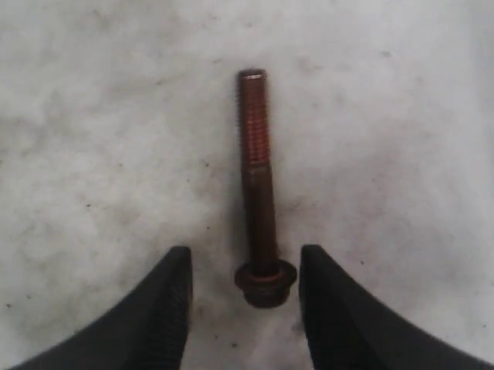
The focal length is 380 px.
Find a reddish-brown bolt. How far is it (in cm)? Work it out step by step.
Location: (259, 193)
Edges: (265, 72), (265, 307)
Size in the image = 307 - 72 = 235 px
Actual size ≈ 7.4 cm
Depth = focal length · actual size / size in the image = 380 · 7.4 / 235 = 12.0 cm
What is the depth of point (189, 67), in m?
0.111
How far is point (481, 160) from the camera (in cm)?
14.0
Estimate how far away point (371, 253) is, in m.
0.143
